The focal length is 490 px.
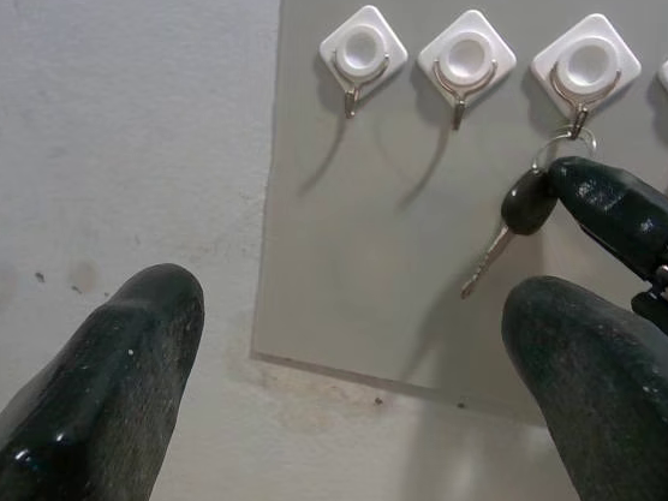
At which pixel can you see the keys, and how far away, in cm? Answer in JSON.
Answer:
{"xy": [523, 204], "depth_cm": 27.6}

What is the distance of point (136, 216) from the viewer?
360 mm

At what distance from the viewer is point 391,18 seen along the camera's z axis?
290mm

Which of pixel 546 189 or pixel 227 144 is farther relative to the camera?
pixel 227 144

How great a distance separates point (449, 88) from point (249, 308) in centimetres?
20.0

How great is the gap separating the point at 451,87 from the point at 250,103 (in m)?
0.129

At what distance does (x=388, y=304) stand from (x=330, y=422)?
0.335 ft

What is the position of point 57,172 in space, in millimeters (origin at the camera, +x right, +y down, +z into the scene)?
(-212, -60, 368)

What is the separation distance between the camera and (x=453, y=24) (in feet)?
0.925

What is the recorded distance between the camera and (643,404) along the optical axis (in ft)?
0.209

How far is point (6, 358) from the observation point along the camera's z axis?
0.413m

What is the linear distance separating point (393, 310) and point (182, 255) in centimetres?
15.9

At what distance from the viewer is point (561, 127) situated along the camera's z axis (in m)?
0.280

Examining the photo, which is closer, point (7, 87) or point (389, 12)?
point (389, 12)

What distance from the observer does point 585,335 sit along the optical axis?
0.253 ft

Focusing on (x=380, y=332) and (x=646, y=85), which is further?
(x=380, y=332)

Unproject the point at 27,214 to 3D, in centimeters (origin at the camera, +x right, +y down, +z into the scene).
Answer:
(-24.5, -2.9, 38.2)

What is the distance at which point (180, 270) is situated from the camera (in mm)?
97
